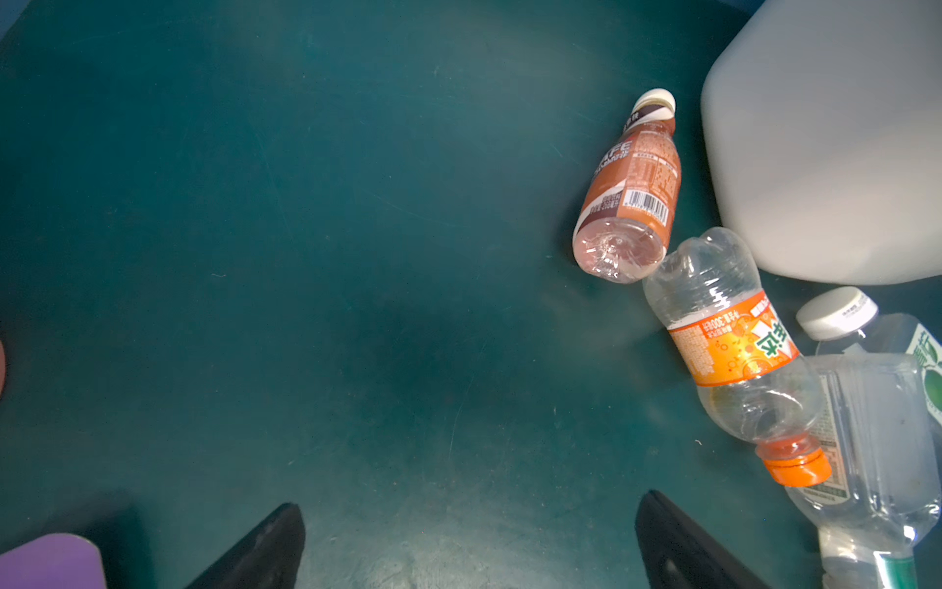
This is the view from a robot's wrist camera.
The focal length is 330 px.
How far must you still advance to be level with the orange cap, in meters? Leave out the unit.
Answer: 0.076
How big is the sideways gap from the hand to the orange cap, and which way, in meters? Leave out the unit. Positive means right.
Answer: +0.212
